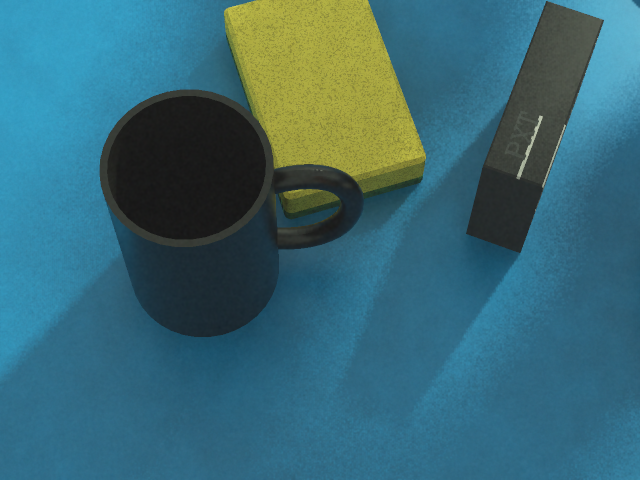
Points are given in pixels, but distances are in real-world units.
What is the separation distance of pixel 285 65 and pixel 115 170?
12.3 cm

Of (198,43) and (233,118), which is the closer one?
(233,118)

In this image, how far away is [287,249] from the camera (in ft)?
2.134

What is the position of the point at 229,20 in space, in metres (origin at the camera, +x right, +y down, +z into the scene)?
(-0.042, -0.102, 0.694)

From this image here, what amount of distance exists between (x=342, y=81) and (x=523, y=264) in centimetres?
11.7

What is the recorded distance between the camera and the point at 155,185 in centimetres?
64.8

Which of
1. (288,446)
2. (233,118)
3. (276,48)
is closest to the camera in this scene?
(233,118)

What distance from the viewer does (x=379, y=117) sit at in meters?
0.674

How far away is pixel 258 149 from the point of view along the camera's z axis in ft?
1.950

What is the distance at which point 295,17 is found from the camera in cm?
69.4

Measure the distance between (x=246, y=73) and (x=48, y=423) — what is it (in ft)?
0.592

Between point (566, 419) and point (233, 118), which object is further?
point (566, 419)

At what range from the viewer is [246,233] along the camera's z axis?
0.575 m

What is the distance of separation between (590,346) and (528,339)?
2.7cm

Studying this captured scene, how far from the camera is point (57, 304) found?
666 millimetres

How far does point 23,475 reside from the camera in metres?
0.637

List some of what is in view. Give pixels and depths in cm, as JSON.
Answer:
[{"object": "box", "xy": [533, 126], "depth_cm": 61.9}]

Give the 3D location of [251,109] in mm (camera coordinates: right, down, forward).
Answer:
(-32, -61, 694)
